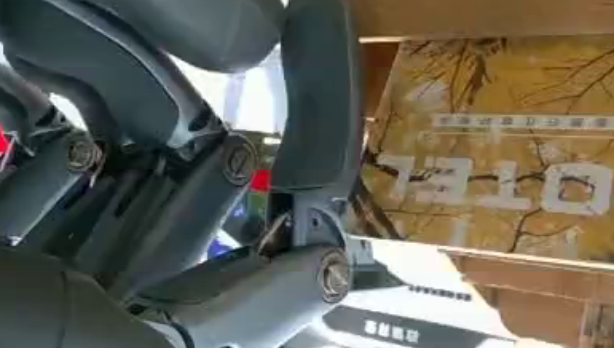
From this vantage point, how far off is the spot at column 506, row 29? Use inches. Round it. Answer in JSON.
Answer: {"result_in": 5}
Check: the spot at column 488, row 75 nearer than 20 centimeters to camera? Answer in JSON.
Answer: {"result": true}
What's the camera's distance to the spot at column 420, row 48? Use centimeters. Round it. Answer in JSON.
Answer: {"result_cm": 12}
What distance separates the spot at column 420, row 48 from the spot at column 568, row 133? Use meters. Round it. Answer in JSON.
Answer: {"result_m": 0.03}
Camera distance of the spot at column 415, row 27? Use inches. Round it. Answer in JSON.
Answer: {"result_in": 5}
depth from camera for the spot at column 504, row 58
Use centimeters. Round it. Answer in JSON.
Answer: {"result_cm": 12}
